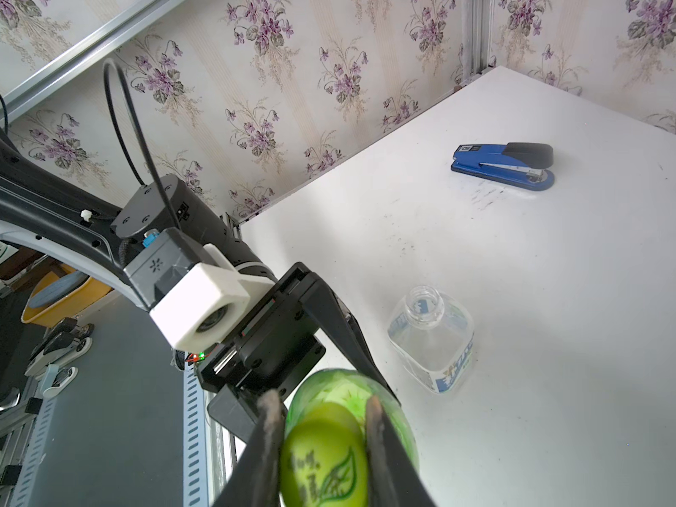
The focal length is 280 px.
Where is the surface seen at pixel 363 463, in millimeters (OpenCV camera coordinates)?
(6, 51, 74)

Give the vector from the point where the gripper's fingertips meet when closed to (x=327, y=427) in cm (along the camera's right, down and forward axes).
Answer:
(0.2, -0.7, -1.9)

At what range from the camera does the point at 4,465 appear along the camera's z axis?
1.744 ft

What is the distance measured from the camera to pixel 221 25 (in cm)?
50.5

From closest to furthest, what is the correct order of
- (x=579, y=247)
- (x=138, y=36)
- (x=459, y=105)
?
(x=579, y=247) → (x=138, y=36) → (x=459, y=105)

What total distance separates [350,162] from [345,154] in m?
0.109

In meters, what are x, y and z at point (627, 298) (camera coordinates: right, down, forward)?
(0.338, 0.049, 0.354)

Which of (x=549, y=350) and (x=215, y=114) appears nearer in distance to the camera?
(x=549, y=350)

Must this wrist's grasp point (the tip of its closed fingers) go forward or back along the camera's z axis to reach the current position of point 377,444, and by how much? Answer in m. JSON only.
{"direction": "back", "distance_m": 0.021}

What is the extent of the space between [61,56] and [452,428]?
2.459 ft

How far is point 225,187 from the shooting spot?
2.284 ft

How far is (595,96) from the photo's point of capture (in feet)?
1.759

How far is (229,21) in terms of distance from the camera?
0.506m

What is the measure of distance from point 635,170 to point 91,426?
992mm

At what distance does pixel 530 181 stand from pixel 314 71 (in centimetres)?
46.5

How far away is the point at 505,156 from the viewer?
1.543 feet

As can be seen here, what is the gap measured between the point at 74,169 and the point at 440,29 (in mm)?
843

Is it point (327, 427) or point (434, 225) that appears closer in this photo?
point (327, 427)

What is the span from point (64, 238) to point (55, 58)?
40.5 cm

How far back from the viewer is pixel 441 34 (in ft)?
2.200

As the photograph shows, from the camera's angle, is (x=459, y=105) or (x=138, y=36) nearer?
(x=138, y=36)

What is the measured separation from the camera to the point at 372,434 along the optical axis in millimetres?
78

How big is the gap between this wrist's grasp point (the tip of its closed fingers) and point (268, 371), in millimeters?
110

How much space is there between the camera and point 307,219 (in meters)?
0.617

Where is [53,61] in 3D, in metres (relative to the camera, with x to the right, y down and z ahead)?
(-0.451, -0.282, 0.421)

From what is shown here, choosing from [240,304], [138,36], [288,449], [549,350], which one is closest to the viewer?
[288,449]

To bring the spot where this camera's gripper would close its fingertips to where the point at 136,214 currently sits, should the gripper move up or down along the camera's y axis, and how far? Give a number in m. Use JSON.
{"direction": "up", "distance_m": 0.078}
